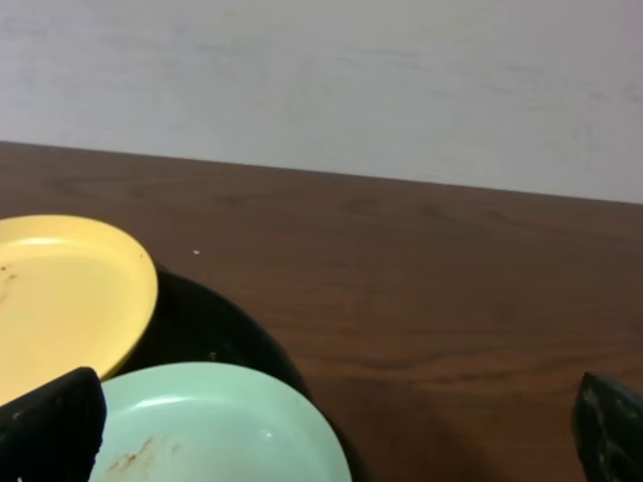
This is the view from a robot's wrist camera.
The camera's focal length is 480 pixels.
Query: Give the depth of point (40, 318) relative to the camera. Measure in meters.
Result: About 0.325 meters
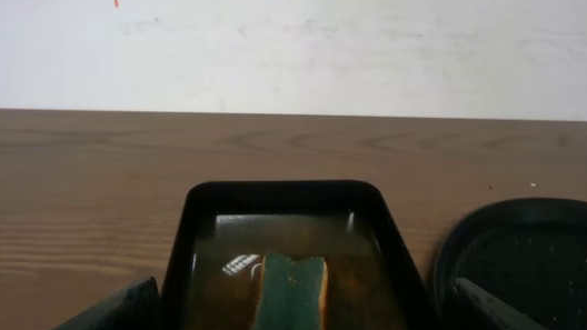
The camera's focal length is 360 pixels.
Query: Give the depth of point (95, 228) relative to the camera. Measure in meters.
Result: About 0.348 meters
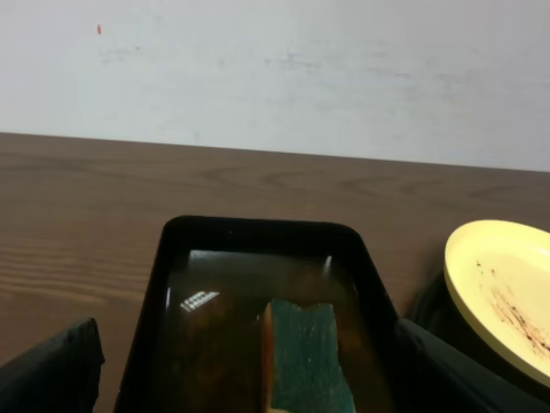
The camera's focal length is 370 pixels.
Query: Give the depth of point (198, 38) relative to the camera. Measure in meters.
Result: About 0.503 meters
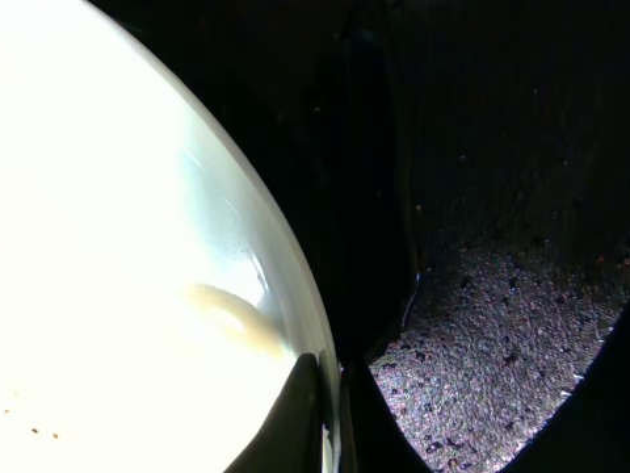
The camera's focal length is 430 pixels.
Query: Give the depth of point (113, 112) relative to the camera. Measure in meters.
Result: About 0.087 meters
